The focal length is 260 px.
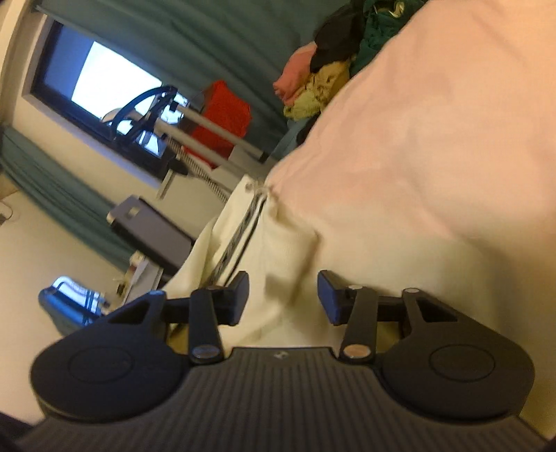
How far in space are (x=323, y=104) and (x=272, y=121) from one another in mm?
412

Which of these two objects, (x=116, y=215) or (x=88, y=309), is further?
(x=88, y=309)

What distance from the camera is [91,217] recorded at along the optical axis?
4.891 feet

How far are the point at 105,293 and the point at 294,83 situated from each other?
1665 millimetres

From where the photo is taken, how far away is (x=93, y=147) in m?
1.335

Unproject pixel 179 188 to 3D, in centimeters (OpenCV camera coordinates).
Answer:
(-66.7, -21.5, 154.4)

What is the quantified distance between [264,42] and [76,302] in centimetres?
196.3

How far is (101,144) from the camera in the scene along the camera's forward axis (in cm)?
138.8

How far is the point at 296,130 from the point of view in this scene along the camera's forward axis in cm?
100.2

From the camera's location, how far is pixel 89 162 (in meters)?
1.375

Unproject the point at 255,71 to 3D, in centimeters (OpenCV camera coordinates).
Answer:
(-13.4, -72.1, 107.8)

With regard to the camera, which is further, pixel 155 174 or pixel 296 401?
pixel 155 174

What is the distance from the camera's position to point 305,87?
0.909 meters

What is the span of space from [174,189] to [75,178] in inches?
31.95

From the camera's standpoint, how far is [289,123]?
1.107 metres

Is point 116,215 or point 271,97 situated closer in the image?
point 116,215

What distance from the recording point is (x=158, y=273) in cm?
149.8
